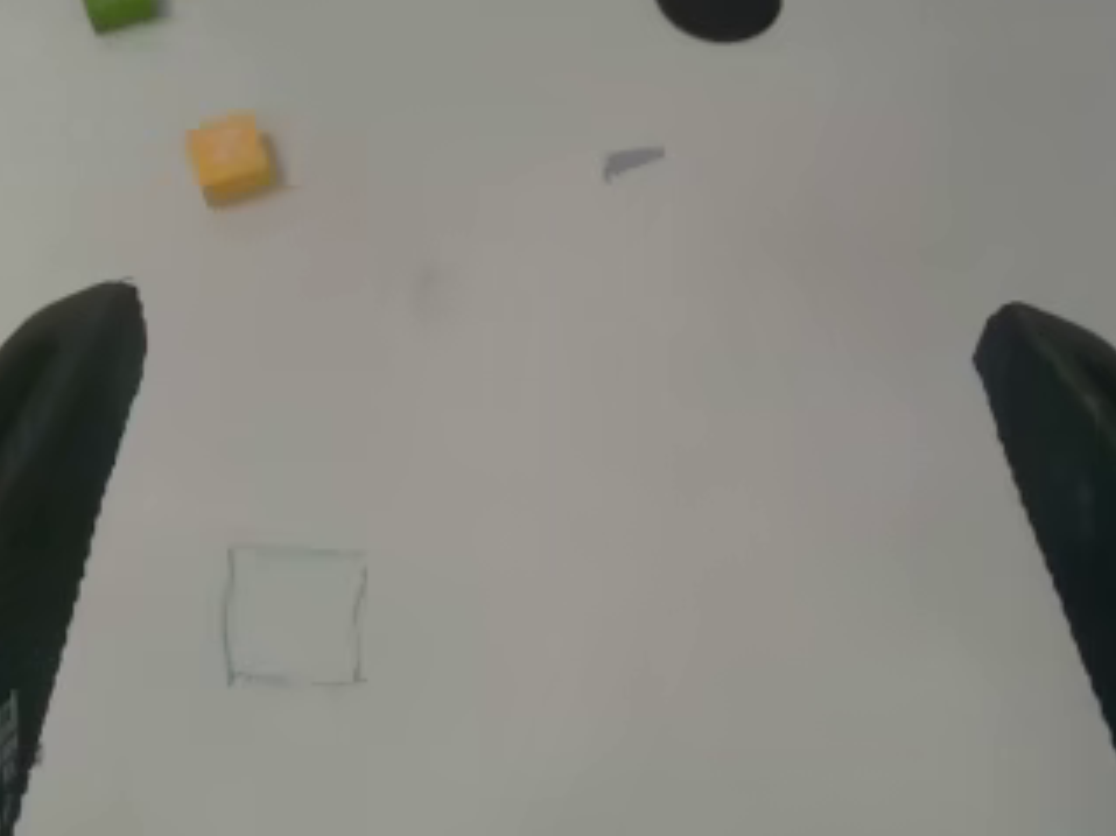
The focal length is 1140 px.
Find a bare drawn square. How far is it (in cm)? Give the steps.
Position in the image: (295, 617)
Edges: (222, 615), (362, 615)
Size in the image = 362 - 222 = 140 px
Real size ≈ 5.0 cm
Depth = focal length × real size / size in the image = 1140 × 5.0 / 140 = 40.7 cm
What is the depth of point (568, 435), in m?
0.43
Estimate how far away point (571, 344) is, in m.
0.45
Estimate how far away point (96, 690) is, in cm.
39.2
